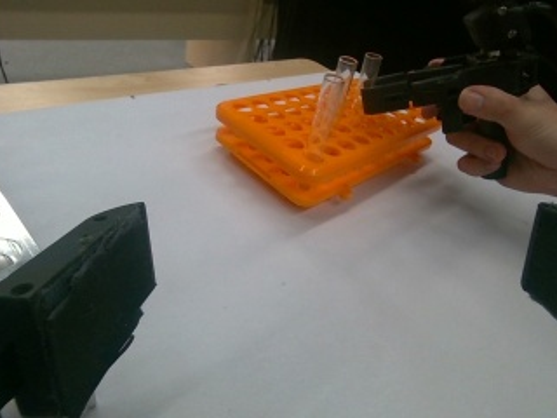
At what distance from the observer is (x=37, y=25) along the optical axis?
131.5cm

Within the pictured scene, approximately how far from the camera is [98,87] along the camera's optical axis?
0.462m

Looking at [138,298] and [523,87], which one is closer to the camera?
[138,298]

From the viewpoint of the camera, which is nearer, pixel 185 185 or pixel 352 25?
pixel 185 185

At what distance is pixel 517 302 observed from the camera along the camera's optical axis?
0.289 metres

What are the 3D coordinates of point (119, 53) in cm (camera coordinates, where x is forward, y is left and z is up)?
(223.2, 92.3, 90.6)

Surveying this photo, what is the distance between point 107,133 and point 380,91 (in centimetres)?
25.2

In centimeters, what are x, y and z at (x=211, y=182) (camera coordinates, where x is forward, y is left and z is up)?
(33.2, 5.8, 2.3)

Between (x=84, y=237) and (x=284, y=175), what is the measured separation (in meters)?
0.253

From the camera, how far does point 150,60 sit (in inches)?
87.65

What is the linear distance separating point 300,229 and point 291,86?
30.1 centimetres

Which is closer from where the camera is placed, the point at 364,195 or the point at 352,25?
the point at 364,195

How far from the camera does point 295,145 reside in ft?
1.051

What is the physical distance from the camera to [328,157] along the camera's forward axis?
30.5 centimetres

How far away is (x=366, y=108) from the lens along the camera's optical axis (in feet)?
1.107

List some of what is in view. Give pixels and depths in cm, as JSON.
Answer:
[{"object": "orange rack", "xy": [321, 148], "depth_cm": 29.5}]

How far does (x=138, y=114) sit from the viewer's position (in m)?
0.394

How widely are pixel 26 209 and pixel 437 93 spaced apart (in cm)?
32.3
